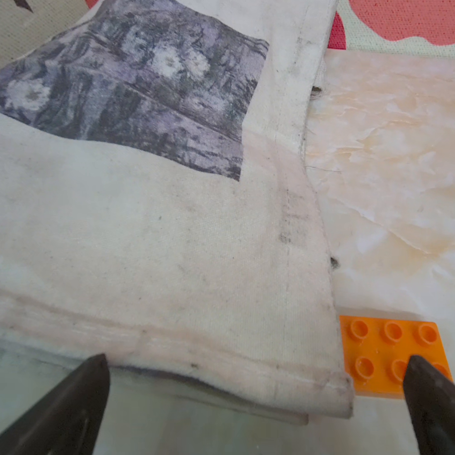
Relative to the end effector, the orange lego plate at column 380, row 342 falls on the right.
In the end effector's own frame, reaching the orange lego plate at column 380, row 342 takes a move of 0.061 m to the right, 0.038 m down and 0.039 m forward.
